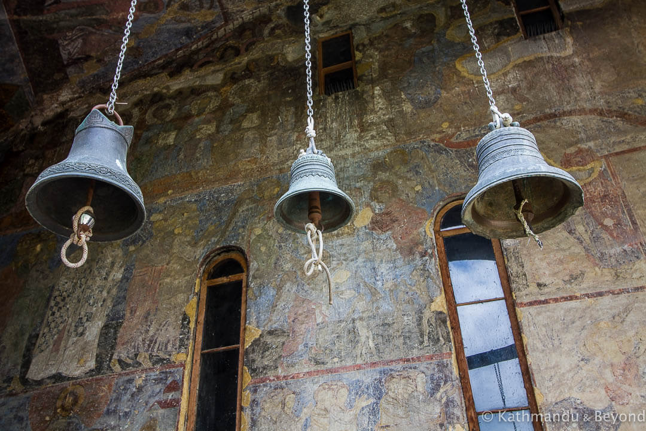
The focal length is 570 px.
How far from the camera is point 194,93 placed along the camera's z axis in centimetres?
666

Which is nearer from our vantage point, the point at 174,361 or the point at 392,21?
the point at 174,361

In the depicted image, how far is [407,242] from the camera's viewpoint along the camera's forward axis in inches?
180

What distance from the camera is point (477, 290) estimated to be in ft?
14.0

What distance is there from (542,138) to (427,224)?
4.08 feet

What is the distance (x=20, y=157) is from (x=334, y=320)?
4.83 meters

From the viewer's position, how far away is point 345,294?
4.43 metres

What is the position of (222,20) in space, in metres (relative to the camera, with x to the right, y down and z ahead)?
(-1.21, -2.33, 6.76)

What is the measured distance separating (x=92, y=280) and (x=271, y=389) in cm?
225

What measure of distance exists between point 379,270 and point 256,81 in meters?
3.05

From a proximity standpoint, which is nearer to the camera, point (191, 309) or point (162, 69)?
point (191, 309)

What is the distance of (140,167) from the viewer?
6168 mm

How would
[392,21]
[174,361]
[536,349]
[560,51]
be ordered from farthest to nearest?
1. [392,21]
2. [560,51]
3. [174,361]
4. [536,349]

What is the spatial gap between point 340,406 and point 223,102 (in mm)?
3833

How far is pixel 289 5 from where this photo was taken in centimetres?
676

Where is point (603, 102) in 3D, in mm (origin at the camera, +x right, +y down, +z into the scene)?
(2418, -973, 4879)

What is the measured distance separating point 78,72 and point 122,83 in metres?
0.52

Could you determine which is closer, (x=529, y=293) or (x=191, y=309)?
(x=529, y=293)

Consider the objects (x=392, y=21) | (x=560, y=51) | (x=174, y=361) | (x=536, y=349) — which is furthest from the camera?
(x=392, y=21)

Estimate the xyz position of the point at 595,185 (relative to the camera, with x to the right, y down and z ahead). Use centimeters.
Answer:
(212, -24, 441)

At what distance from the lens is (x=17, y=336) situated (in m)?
5.19

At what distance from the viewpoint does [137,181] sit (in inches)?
239

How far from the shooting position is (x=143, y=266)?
527 centimetres
